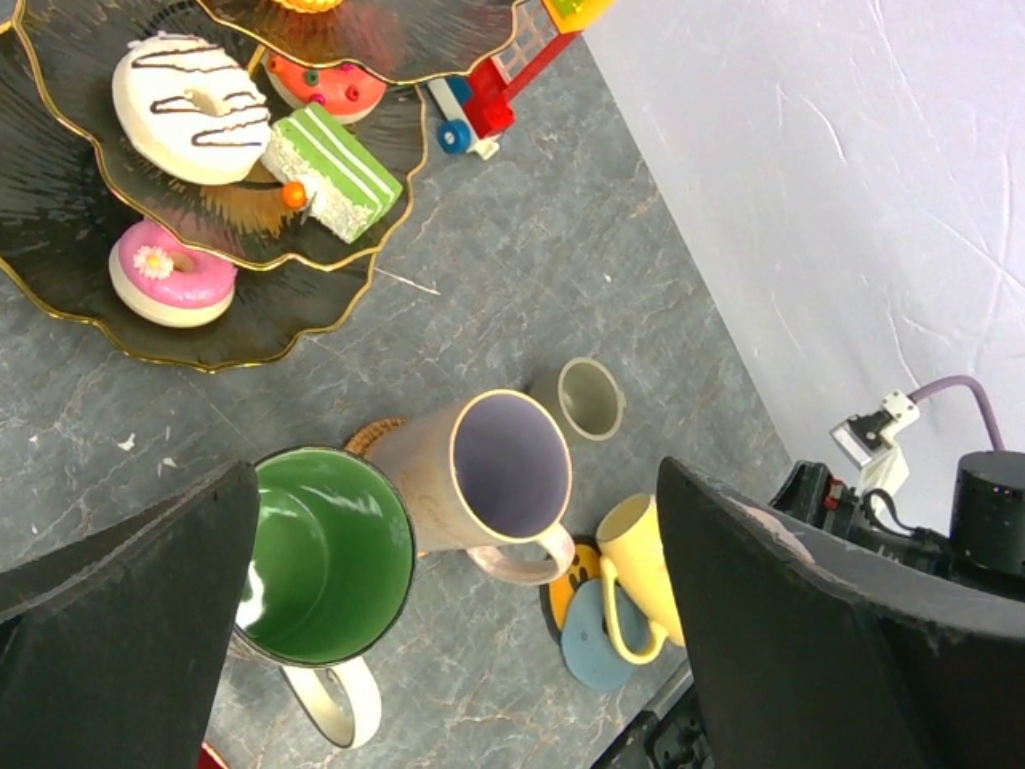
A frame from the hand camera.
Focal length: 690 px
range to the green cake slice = 34 cm
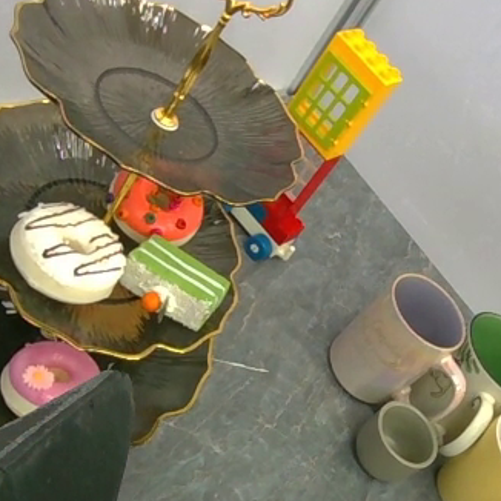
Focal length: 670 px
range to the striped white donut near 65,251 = 39 cm
